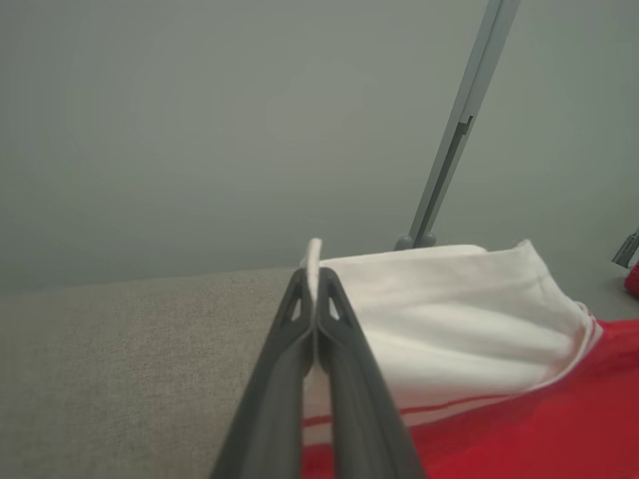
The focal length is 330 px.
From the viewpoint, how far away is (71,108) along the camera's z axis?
0.393 m

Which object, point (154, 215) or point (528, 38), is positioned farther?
point (528, 38)

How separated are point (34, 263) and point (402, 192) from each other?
2.054 feet

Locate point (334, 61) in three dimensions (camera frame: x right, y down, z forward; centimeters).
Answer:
(2.2, -26.3, 49.1)

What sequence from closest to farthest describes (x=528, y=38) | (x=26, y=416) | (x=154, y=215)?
(x=26, y=416) < (x=154, y=215) < (x=528, y=38)

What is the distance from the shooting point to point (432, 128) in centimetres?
62.1

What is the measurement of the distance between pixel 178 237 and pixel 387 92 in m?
0.417

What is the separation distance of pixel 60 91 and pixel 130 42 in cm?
10.2

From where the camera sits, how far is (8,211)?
1.365ft

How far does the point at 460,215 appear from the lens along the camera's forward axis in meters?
0.777

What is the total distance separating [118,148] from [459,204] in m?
0.677

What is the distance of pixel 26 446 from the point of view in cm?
12.9

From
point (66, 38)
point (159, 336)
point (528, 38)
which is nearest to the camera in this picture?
point (159, 336)

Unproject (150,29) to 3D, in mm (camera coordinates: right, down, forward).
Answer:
(-199, -249, 388)

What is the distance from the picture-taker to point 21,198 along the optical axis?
16.33 inches

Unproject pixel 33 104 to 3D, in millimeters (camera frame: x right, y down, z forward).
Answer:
(-335, -159, 375)

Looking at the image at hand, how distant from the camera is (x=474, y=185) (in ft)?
2.441

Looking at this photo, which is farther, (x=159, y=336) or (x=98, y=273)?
(x=98, y=273)

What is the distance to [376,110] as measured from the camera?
55.7cm

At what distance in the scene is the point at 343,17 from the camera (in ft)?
1.530

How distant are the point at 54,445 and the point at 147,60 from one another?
0.420 metres

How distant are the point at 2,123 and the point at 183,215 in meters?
0.234
